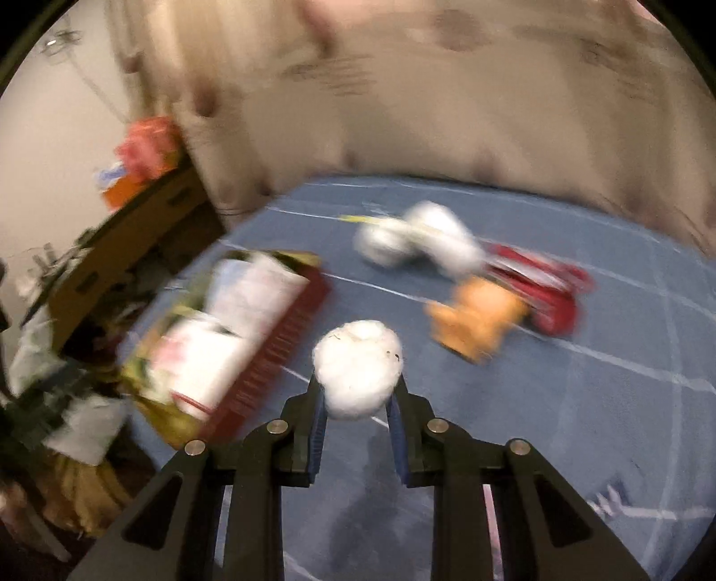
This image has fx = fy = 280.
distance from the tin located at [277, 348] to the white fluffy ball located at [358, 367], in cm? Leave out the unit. 15.0
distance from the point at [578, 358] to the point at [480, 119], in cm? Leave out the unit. 34.8
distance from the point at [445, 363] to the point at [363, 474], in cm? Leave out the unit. 10.7
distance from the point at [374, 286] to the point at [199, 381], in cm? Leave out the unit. 20.3
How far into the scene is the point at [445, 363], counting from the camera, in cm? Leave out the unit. 21.0
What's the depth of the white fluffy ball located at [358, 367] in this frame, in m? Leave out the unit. 0.106
